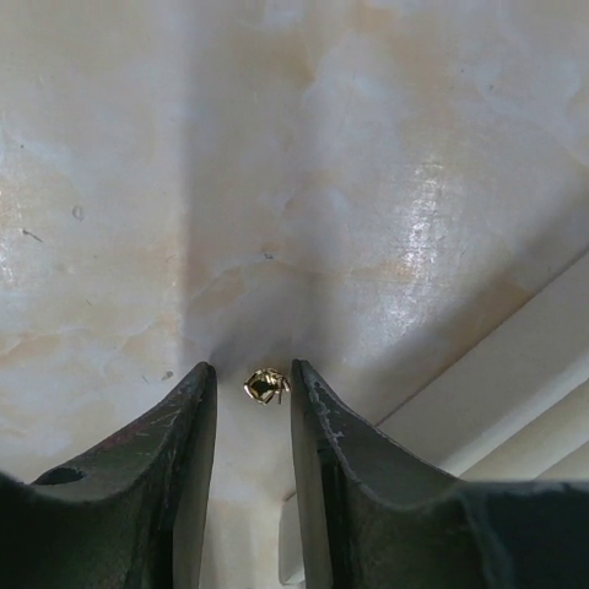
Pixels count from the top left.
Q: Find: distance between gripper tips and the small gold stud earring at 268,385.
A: Estimated at 0.7 cm.
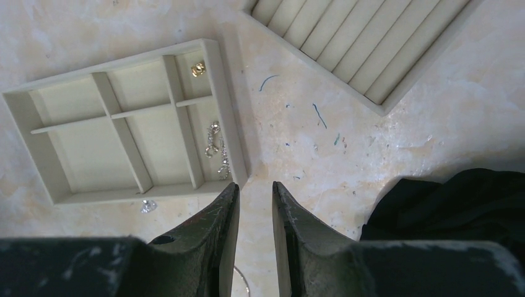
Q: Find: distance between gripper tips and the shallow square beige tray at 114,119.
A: Estimated at 18.7 cm.
